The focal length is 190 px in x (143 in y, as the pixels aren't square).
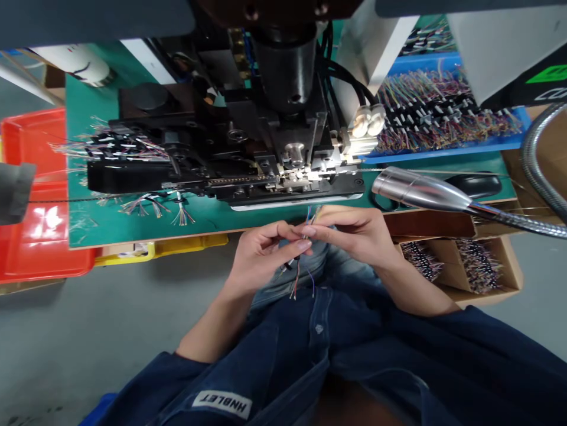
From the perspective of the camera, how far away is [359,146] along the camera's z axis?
0.191 meters

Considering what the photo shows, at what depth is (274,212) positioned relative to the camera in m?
0.335

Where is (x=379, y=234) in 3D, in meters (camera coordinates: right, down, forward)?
(0.113, 0.033, 0.209)

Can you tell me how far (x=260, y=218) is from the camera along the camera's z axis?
0.337m

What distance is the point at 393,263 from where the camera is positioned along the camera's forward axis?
0.219m

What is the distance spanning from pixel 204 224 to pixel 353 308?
1.079 feet

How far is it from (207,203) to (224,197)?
0.098 metres

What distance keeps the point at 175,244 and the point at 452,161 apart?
0.797m

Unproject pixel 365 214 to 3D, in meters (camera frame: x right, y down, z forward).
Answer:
(0.095, 0.002, 0.208)

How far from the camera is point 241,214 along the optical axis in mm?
339

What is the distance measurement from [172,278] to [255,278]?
1112 mm

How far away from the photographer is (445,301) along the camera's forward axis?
26.7cm

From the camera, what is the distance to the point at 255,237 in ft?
0.787

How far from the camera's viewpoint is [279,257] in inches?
8.51

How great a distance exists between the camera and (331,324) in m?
0.298

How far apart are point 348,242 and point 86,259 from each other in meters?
0.668

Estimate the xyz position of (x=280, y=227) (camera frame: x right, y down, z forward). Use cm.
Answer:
(-0.4, 2.5, 24.2)
